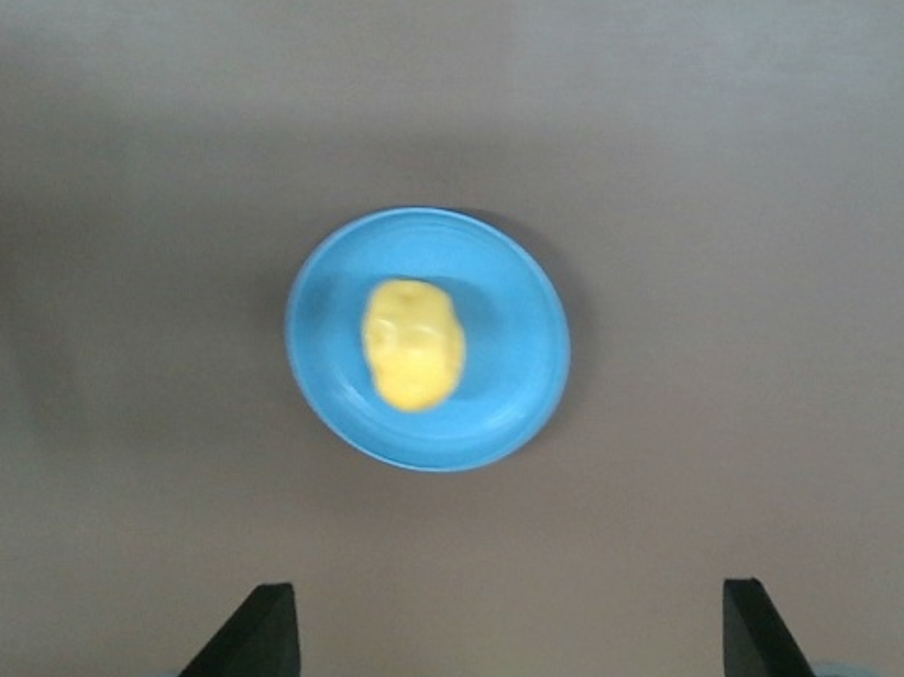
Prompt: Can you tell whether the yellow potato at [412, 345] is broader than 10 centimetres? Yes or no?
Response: No.

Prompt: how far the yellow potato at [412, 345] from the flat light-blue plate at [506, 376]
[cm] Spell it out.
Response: Eight centimetres.

